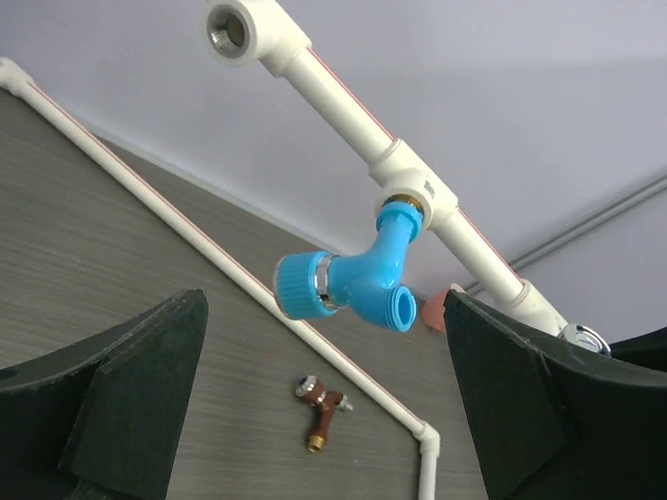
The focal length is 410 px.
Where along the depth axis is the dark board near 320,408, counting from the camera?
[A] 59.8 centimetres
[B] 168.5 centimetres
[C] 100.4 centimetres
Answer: A
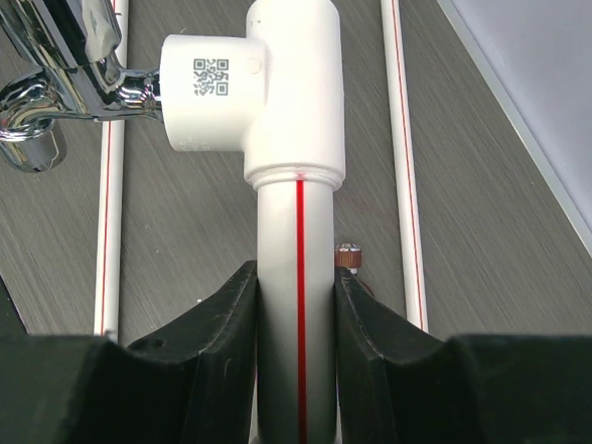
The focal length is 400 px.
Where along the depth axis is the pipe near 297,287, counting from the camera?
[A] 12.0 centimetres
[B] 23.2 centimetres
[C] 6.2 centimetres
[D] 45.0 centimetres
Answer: A
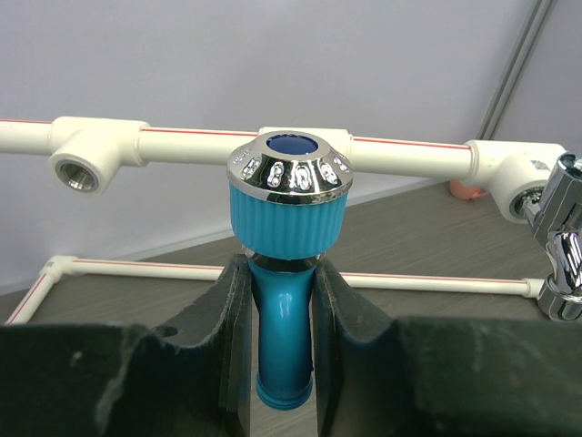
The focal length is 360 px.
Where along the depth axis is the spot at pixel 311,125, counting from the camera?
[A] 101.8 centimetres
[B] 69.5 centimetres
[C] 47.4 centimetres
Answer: B
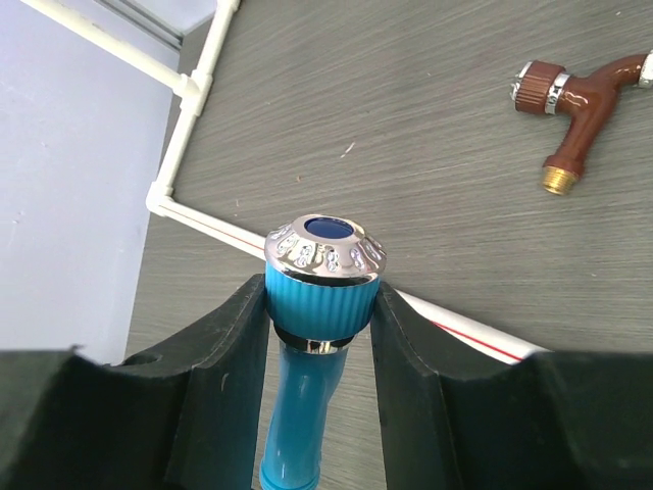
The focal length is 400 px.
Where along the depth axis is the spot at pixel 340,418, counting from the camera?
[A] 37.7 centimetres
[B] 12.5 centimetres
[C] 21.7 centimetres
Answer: A
